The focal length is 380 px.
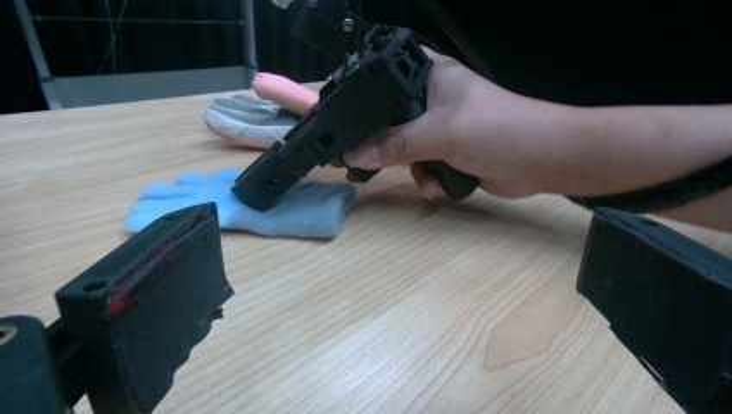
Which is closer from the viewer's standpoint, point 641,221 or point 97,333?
point 97,333

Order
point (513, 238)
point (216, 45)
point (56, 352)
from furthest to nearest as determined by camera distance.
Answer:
1. point (216, 45)
2. point (513, 238)
3. point (56, 352)

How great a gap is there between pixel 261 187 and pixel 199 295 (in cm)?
15.1

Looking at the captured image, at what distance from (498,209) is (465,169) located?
0.222ft

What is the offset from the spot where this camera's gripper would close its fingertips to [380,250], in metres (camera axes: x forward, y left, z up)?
(0.109, 0.001, -0.018)

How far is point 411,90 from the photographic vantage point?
0.191 meters

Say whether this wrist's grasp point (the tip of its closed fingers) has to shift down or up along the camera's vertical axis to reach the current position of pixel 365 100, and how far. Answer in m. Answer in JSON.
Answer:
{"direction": "up", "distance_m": 0.062}

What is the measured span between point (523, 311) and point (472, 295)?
0.026m

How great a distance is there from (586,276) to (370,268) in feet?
0.424

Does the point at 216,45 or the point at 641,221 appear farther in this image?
the point at 216,45

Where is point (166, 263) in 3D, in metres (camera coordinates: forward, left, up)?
(0.071, 0.038, -0.011)

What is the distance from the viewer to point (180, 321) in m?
0.075

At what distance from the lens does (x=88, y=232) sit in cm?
21.6

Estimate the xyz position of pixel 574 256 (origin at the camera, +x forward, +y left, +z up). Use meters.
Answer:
(0.232, -0.129, -0.030)

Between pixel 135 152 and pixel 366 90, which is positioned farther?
pixel 135 152

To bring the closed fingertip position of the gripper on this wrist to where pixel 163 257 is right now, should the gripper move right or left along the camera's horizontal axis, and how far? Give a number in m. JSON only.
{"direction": "left", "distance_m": 0.047}

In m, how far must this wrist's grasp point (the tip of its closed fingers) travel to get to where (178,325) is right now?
0.063

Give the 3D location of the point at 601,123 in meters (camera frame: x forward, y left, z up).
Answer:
(0.200, -0.127, 0.045)

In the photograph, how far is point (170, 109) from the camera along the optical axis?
0.428 m

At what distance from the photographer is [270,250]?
214mm

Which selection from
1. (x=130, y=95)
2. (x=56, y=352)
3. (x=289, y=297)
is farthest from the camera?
(x=130, y=95)

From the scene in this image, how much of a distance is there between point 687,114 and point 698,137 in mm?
15

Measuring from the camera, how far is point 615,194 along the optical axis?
0.212m

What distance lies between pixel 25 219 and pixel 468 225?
0.902 feet

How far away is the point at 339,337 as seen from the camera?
165 millimetres

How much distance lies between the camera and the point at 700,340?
62mm

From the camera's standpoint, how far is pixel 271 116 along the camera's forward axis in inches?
13.19
